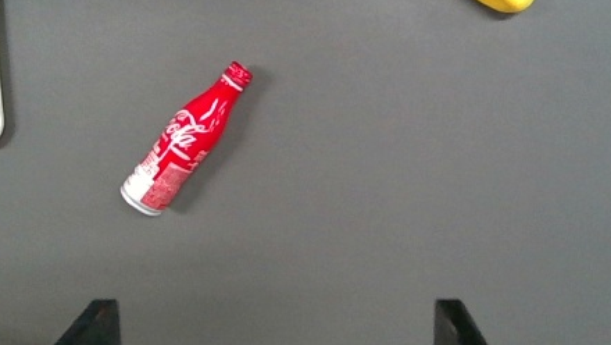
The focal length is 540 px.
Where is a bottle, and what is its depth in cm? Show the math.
Location: (195, 128)
Edge pixels: (135, 207), (243, 67)
Size in pixels = √((243 - 135)² + (207 - 67)²) = 177 px
Physical size ≈ 18.5 cm
Depth = focal length × physical size / size in pixels = 540 × 18.5 / 177 = 56.4 cm
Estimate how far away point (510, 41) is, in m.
0.587
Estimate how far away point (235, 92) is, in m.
0.569
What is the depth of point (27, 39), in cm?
60.1
